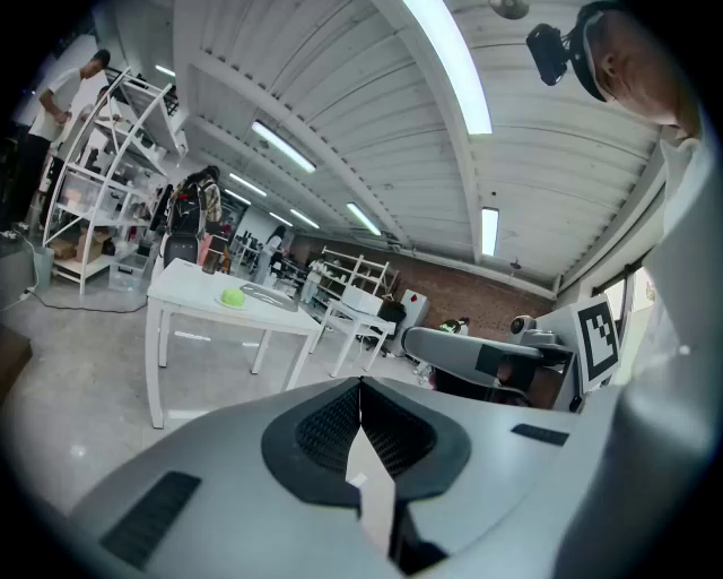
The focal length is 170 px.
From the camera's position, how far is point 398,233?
163.73 inches

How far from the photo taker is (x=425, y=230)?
143.19 inches

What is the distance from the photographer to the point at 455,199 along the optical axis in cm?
227.8

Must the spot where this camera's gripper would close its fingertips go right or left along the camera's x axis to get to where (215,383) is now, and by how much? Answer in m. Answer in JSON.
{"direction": "left", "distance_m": 1.049}

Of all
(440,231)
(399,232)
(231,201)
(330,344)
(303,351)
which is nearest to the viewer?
(303,351)

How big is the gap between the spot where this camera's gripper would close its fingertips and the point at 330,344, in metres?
2.794

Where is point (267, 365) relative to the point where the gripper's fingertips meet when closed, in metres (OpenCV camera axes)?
(-0.904, 0.676, 1.354)

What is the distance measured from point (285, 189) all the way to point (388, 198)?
3389 mm

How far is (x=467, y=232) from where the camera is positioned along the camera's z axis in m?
2.909

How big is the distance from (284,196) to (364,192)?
3667mm

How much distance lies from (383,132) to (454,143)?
94.5 centimetres

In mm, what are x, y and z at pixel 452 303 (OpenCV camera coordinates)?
(2163, 304, 3711)

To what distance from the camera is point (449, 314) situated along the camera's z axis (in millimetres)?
3685

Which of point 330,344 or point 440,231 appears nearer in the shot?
point 330,344

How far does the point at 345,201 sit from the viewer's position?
4.061 m

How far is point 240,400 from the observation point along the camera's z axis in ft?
3.015

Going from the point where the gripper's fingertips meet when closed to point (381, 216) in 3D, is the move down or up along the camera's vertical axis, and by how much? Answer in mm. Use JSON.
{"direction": "up", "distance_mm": 1689}

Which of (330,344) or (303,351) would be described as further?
(330,344)

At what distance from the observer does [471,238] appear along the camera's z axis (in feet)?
9.832

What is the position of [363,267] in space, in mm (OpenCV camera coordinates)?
(104, -721, 5273)

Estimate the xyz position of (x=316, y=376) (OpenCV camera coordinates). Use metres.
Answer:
(-0.468, 0.933, 1.729)

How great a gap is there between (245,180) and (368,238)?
159.84 inches

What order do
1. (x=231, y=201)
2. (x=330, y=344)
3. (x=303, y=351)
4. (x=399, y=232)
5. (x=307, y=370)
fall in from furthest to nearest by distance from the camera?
1. (x=231, y=201)
2. (x=399, y=232)
3. (x=330, y=344)
4. (x=307, y=370)
5. (x=303, y=351)

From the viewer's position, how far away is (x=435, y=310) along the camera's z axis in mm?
3883

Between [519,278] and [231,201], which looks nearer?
[519,278]

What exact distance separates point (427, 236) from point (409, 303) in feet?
5.560

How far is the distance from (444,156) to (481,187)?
0.617m
